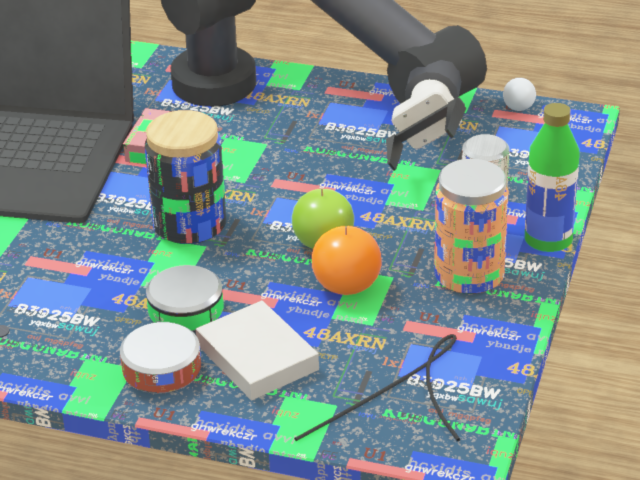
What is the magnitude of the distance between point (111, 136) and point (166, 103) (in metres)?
0.116

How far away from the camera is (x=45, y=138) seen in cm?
221.8

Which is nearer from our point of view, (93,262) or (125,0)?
(93,262)

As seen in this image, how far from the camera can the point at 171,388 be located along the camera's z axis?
1.826 meters

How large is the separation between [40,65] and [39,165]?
0.149 meters

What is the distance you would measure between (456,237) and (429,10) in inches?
86.91

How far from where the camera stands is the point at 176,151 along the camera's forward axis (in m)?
1.967

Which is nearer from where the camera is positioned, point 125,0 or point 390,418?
point 390,418

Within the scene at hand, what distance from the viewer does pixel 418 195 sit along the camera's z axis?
2.118m

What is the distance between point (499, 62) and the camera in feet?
12.628

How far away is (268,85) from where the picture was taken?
7.663 feet

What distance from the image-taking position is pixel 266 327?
188.0 centimetres

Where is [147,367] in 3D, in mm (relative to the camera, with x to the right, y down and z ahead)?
(-181, 134, 1814)

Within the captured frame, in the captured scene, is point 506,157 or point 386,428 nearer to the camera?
point 386,428

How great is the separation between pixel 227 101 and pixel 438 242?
0.472m

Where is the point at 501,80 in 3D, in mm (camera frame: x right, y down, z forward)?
(398, -349, 3786)

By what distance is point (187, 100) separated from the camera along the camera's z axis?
7.536 feet
